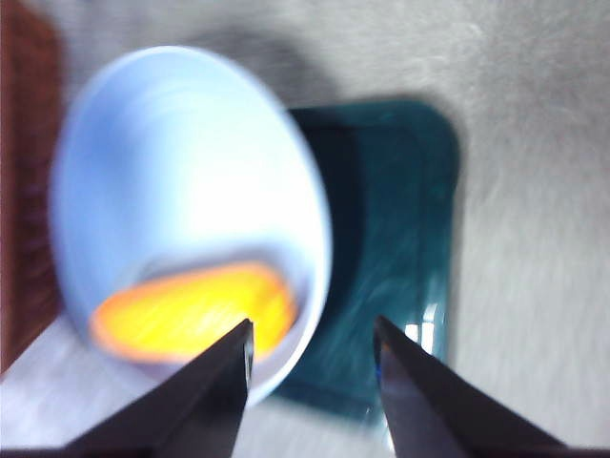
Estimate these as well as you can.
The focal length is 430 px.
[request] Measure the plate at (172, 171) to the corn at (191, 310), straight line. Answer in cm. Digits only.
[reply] 9
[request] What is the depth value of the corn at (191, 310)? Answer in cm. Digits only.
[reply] 20
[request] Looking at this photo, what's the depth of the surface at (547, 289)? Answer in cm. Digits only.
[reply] 17
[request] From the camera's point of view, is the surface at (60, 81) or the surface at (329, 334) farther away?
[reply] surface at (60, 81)
